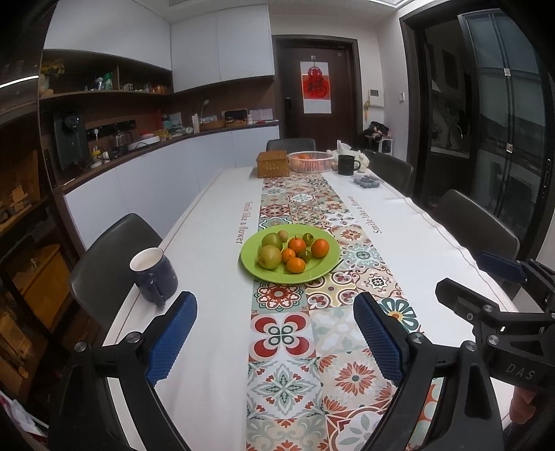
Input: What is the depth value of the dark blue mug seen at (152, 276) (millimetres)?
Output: 345 mm
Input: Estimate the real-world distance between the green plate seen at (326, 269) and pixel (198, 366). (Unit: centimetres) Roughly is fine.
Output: 29 cm
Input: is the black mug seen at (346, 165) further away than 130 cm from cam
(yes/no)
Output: No
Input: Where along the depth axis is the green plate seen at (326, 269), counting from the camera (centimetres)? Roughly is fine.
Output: 41 cm
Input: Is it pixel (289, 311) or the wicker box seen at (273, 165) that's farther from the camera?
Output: The wicker box seen at (273, 165)
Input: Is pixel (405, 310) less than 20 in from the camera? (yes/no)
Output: Yes
